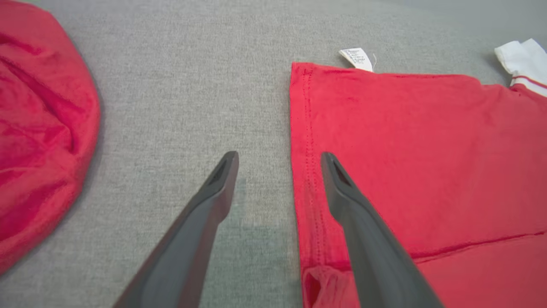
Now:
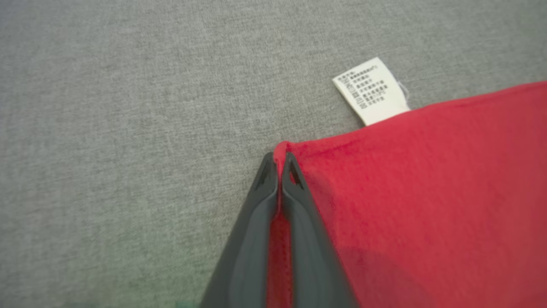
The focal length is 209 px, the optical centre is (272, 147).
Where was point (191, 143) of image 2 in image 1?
[265, 62]
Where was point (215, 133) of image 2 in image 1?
[277, 61]
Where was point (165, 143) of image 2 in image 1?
[252, 59]
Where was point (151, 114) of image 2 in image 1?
[247, 46]
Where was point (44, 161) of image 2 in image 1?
[188, 52]
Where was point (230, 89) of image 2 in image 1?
[287, 45]
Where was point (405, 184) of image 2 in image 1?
[365, 102]
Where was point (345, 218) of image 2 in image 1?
[334, 108]
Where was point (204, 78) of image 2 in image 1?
[274, 38]
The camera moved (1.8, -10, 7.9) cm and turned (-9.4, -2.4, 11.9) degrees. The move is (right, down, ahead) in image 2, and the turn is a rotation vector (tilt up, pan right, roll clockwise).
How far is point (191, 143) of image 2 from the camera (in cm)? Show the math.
In image 1: (265, 62)
Lens distortion: small
With the camera's turn undone = (265, 62) rotated by (9.4, 2.4, -11.9) degrees = (251, 22)
Shift in y = 22 - 143 = -121 px
Pixels from centre = 22 - 147 = -125 px
Depth = (focal length · move down - pixels from centre · move ahead) / shift = (209 · (-10) - (-125) · 7.9) / (-121) = (-2090 - (-987.5)) / (-121) = -1102.5 / (-121) = 9.1 cm
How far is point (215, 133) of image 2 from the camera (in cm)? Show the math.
In image 1: (277, 61)
Lens distortion: small
With the camera's turn undone = (277, 61) rotated by (9.4, 2.4, -11.9) degrees = (263, 18)
Shift in y = 18 - 133 = -115 px
Pixels from centre = 18 - 147 = -129 px
Depth = (focal length · move down - pixels from centre · move ahead) / shift = (209 · (-10) - (-129) · 7.9) / (-115) = (-2090 - (-1019.1)) / (-115) = -1070.9 / (-115) = 9.3 cm
